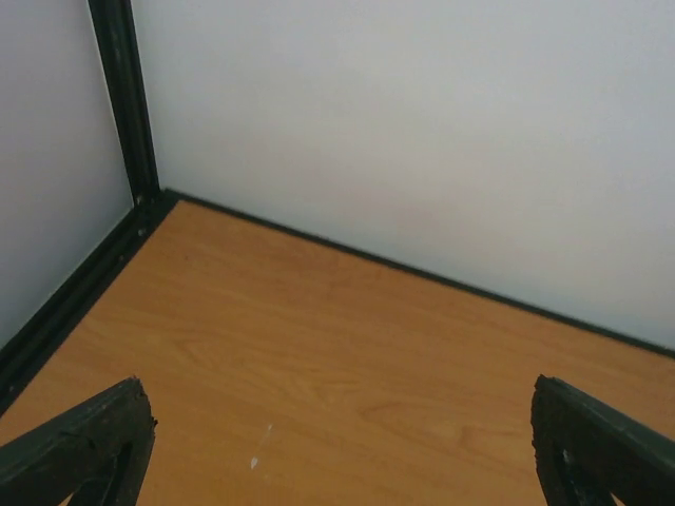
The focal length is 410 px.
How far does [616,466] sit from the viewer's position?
0.065 metres

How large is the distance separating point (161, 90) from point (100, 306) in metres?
0.259

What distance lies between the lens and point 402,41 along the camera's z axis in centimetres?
38.1

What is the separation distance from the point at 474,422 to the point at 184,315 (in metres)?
0.338

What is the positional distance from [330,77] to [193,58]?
0.508 ft

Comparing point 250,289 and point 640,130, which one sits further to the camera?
point 250,289

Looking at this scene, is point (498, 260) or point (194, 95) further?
point (498, 260)

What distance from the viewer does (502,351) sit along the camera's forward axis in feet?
1.673

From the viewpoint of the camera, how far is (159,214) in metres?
0.566

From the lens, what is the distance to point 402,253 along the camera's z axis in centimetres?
57.5

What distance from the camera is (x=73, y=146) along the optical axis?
455mm

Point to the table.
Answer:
(316,337)

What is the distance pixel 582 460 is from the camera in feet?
0.242

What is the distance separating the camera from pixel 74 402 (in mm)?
379

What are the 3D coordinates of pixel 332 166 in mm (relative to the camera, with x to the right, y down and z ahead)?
(-1, -107, 501)

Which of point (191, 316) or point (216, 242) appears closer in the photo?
point (191, 316)

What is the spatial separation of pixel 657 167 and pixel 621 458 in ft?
1.483

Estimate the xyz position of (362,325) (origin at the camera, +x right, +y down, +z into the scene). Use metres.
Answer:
(0.034, 0.085, 0.498)
